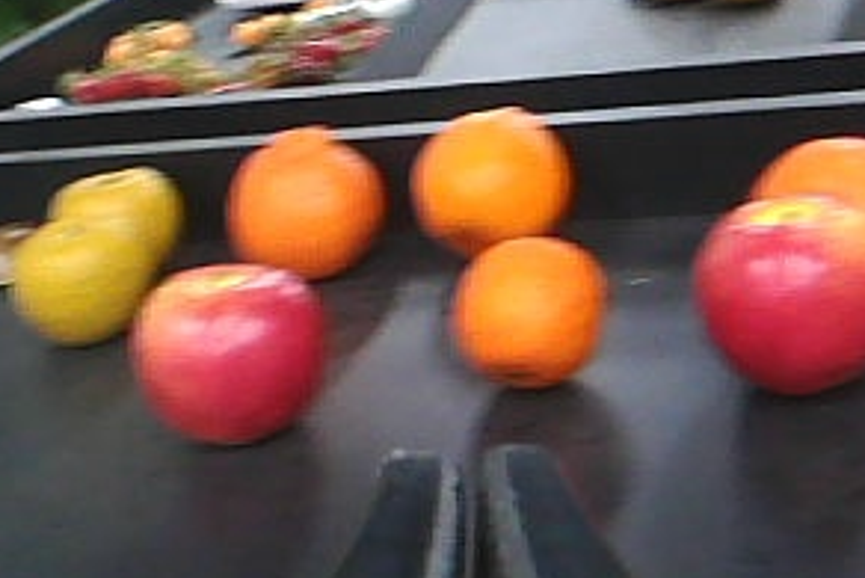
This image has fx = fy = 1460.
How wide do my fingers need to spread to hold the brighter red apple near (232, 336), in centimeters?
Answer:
9.7 cm
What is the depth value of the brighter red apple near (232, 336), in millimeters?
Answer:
726 mm
